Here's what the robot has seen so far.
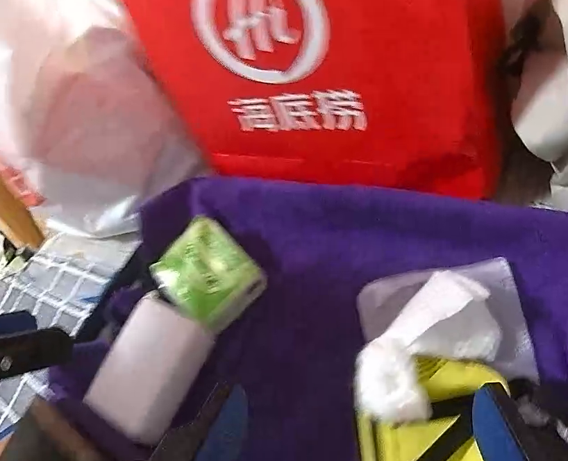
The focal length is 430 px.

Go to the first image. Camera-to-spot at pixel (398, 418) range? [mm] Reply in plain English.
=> About 160 millimeters.
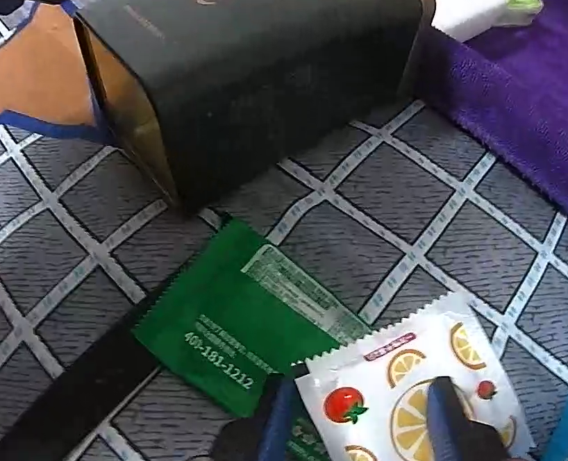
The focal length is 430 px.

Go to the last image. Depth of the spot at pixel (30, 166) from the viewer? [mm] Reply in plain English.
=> Estimated at 170 millimeters.
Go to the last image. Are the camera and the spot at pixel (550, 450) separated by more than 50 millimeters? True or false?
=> true
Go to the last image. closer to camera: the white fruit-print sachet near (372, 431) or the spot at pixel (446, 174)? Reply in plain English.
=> The white fruit-print sachet near (372, 431) is the nearer one.
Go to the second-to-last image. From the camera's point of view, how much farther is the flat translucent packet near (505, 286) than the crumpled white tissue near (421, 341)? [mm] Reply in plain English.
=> Around 42 millimeters deeper.
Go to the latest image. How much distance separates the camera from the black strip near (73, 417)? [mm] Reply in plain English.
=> I'd estimate 117 millimeters.
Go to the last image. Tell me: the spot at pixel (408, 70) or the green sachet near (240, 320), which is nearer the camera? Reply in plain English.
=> The green sachet near (240, 320) is the nearer one.
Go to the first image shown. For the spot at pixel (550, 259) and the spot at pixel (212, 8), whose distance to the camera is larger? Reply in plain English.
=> I'd go with the spot at pixel (212, 8).
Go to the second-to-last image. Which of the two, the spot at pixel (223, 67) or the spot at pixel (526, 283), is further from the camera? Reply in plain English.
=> That would be the spot at pixel (223, 67).
